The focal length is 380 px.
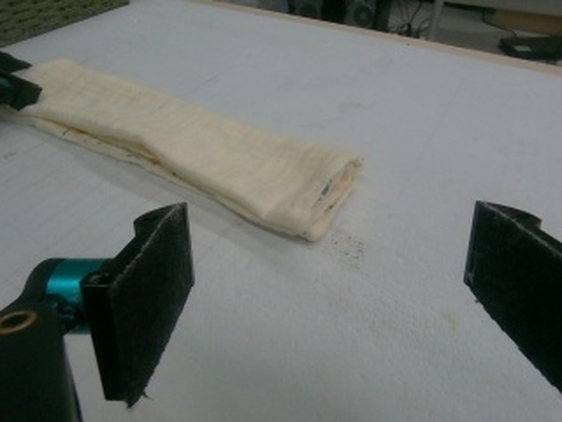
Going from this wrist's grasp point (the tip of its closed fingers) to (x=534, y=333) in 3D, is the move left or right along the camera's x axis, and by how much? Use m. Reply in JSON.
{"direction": "right", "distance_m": 0.040}

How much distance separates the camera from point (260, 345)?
6.74 inches

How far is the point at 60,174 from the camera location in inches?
10.34

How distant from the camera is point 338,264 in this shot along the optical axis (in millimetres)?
202

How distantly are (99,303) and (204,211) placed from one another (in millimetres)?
169

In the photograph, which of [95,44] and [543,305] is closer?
[543,305]

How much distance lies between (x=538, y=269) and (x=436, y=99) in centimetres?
28.6

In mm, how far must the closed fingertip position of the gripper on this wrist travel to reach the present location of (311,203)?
96

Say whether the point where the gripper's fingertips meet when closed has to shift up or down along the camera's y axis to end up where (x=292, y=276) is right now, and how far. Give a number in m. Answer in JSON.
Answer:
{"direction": "down", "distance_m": 0.028}

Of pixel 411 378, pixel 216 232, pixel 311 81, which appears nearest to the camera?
pixel 411 378

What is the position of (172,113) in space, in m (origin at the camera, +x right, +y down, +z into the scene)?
(-0.079, -0.071, 0.281)

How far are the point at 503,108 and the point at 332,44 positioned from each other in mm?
190

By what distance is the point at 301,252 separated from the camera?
209 mm

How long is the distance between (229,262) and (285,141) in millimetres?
96

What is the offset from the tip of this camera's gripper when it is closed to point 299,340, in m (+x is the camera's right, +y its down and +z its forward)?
(-0.003, 0.052, 0.060)

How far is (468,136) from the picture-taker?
0.285m

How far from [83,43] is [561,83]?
497 mm

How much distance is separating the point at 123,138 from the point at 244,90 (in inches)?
5.12

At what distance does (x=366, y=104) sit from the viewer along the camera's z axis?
322 mm

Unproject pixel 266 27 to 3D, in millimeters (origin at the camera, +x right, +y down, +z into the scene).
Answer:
(-18, -221, 458)

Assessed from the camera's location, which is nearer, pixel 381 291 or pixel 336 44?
pixel 381 291

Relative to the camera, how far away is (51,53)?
417 mm

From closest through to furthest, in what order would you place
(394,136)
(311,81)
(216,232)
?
(216,232), (394,136), (311,81)

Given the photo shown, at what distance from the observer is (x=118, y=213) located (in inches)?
9.22

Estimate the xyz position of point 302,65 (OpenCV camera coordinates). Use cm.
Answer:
(2.2, -14.4, 37.8)

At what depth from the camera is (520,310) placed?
80 mm

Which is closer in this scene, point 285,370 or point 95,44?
point 285,370
